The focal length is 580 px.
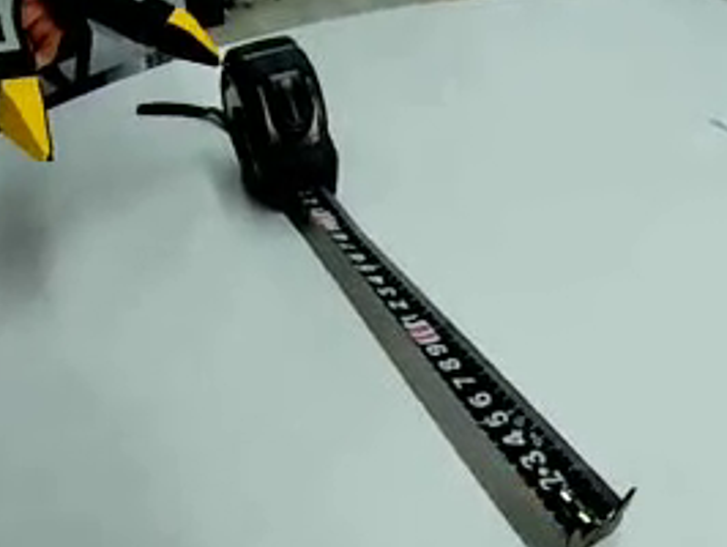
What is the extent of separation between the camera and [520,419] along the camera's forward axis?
18.1cm

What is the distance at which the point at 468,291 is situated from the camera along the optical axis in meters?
0.249

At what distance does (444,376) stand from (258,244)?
13.5 cm

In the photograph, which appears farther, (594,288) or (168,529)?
(594,288)

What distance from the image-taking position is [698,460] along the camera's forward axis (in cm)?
16.9

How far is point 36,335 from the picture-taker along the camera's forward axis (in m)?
0.262

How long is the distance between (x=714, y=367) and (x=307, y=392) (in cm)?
16.2

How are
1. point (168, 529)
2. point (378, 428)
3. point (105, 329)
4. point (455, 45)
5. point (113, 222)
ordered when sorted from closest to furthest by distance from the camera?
point (168, 529) → point (378, 428) → point (105, 329) → point (113, 222) → point (455, 45)

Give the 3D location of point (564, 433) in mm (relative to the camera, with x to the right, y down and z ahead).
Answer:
(69, 55, 187)

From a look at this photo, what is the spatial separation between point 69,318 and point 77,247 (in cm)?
6.9

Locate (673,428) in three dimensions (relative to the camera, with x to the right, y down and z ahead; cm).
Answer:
(11.1, 5.5, 18.1)

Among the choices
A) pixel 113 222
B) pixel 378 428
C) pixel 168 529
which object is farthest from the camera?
pixel 113 222

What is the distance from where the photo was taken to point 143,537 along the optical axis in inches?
6.76

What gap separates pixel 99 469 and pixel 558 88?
0.402m

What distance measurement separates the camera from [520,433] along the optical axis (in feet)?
0.578

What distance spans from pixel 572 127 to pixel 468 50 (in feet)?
0.605

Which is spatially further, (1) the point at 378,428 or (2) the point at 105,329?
(2) the point at 105,329

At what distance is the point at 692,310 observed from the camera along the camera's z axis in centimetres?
22.4

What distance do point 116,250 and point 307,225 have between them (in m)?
0.115

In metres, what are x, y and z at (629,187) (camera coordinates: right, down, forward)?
(0.151, -0.051, 0.303)

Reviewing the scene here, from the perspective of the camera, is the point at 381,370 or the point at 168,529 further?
the point at 381,370

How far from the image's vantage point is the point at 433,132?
1.222 ft

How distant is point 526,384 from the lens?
206 millimetres
